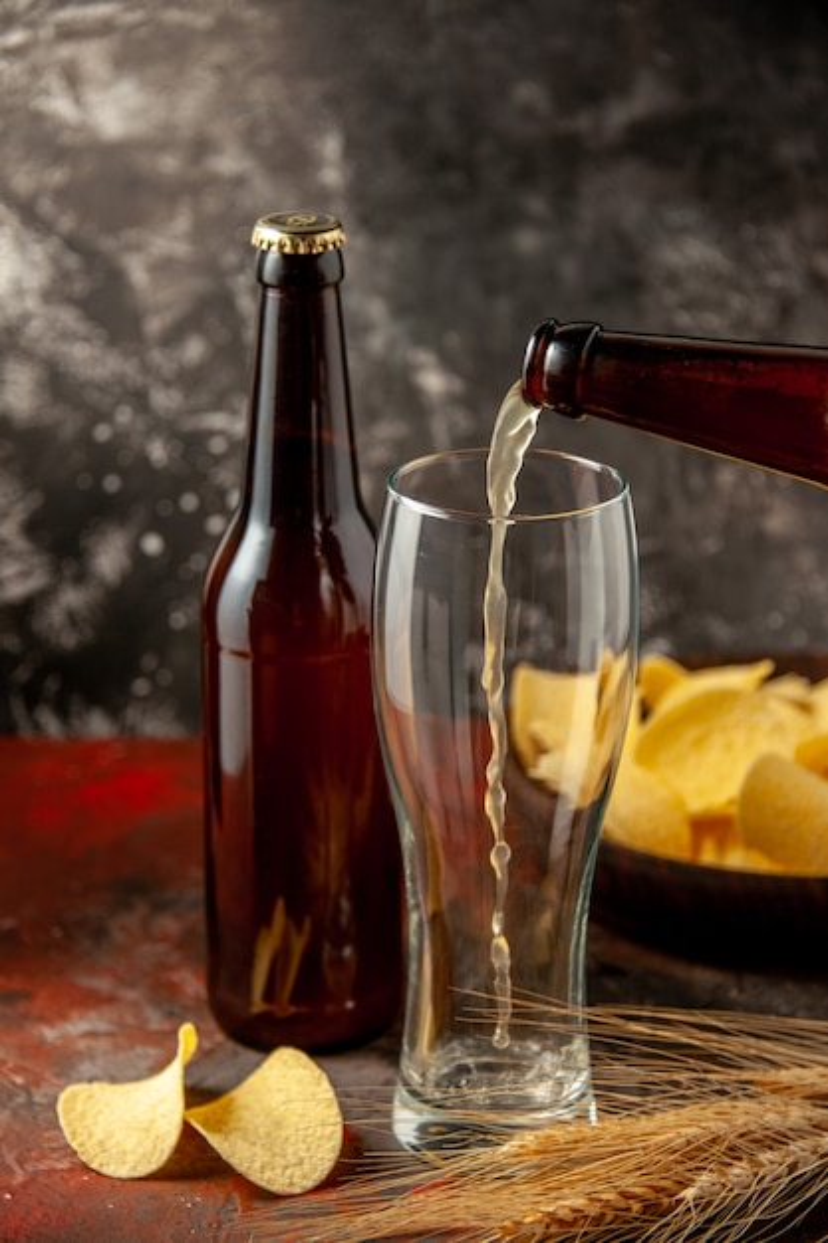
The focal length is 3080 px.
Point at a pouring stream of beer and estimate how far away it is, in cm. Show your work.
Pixel: (493, 676)
Edges: (499, 1045), (517, 384)
Size in pixels = √((517 − 499)² + (1045 − 384)²) = 661 px
Actual size ≈ 18.7 cm
Distance = focal length × actual size / size in pixels = 3080 × 18.7 / 661 = 87.1 cm
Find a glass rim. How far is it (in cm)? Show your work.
Pixel: (515, 513)
Edges: (386, 487), (628, 487)
Size in pixels = 628 − 386 = 242 px
Actual size ≈ 6.8 cm
Distance = focal length × actual size / size in pixels = 3080 × 6.8 / 242 = 86.5 cm
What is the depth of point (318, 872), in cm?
94.1
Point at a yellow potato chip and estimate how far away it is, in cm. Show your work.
Pixel: (717, 741)
Edges: (646, 767), (801, 711)
Size in pixels = √((801 − 646)² + (767 − 711)²) = 165 px
Actual size ≈ 5.5 cm
Distance = focal length × actual size / size in pixels = 3080 × 5.5 / 165 = 102.7 cm
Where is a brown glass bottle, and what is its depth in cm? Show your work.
Pixel: (298, 695)
Edges: (292, 213), (304, 1047)
Size in pixels = √((304 − 292)² + (1047 − 213)²) = 834 px
Actual size ≈ 25.2 cm
Distance = focal length × actual size / size in pixels = 3080 × 25.2 / 834 = 93.1 cm
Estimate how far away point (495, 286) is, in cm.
121.7
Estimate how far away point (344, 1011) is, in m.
0.95
